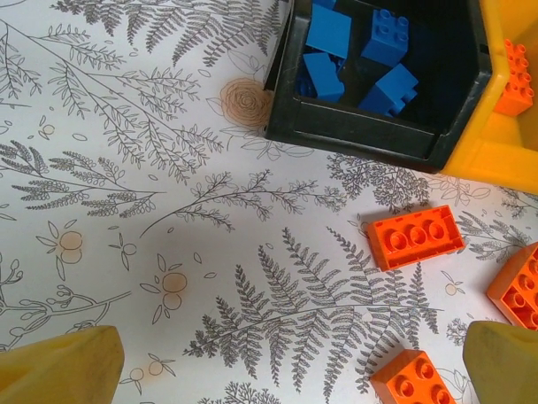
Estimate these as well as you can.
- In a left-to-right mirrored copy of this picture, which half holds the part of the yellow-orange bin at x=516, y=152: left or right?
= left
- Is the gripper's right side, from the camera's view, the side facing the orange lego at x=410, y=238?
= yes
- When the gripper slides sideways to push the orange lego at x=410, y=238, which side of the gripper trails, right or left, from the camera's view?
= left
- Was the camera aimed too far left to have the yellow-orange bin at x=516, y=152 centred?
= yes
